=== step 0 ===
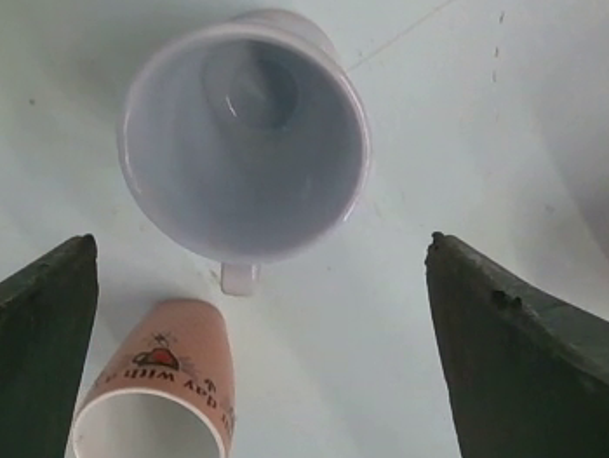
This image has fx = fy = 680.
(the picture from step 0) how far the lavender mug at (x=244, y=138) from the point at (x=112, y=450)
154 mm
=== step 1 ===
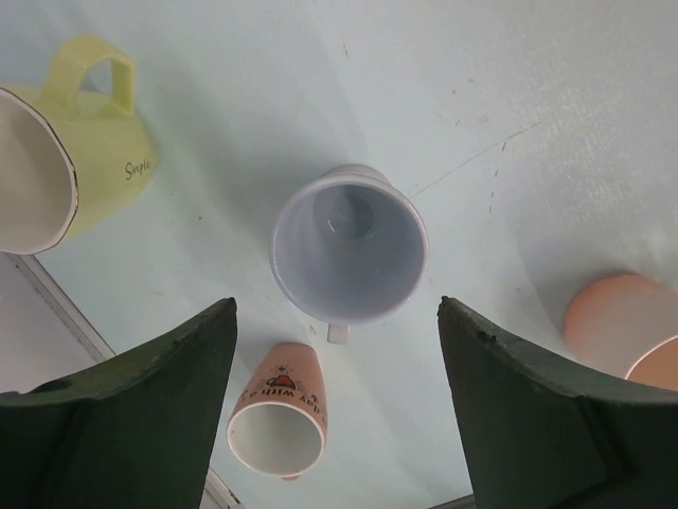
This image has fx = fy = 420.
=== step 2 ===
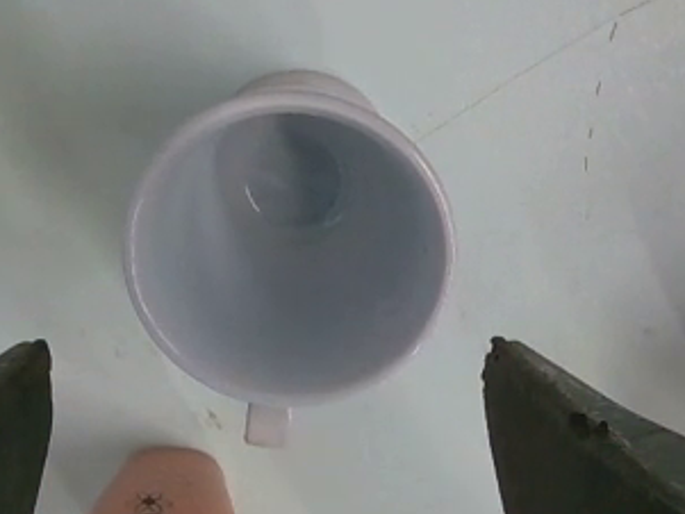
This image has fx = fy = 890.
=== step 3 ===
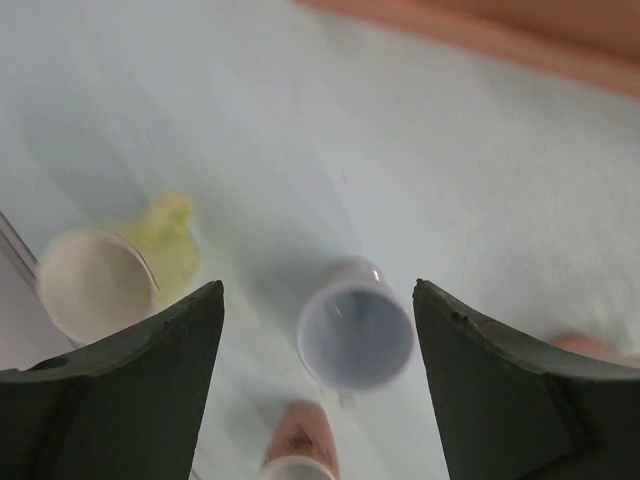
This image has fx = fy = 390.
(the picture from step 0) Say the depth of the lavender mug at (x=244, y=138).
297 mm
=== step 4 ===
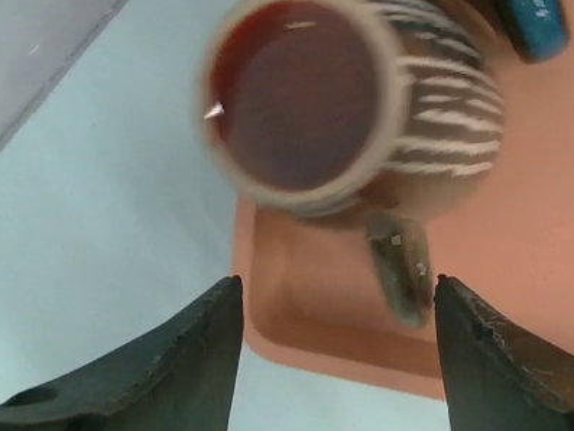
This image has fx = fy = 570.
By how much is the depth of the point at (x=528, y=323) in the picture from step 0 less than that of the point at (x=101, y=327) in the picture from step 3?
173 mm
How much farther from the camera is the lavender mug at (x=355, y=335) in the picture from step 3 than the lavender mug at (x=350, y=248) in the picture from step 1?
45 mm
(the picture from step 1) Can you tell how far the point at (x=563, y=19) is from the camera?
261 mm
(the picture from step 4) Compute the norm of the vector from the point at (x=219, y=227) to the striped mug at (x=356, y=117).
140 mm
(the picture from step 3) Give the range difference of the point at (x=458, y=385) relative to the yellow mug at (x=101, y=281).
-177 mm
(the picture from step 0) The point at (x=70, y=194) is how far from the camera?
343 mm
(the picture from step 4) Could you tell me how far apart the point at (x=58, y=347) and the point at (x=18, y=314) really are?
25 mm
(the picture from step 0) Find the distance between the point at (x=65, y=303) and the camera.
125 mm
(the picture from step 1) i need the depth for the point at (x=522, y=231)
312 mm
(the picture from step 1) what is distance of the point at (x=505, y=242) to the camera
315 mm
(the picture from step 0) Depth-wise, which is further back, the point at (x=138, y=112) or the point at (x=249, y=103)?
The point at (x=249, y=103)
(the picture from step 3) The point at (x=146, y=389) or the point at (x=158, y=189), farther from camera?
The point at (x=158, y=189)
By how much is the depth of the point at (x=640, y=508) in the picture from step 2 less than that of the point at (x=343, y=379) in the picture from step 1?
279 mm
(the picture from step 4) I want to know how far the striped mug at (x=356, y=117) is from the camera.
94 mm
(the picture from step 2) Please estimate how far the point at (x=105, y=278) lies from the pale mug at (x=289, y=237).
78 mm
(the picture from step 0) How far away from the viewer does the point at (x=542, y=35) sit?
299 mm
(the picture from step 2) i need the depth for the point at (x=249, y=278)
275 mm
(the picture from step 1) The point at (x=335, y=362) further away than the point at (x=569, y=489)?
Yep
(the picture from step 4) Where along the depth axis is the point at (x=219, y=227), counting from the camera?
227 mm
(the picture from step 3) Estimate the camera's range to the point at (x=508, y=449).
74 mm
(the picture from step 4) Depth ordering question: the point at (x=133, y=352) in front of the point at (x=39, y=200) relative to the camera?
Yep
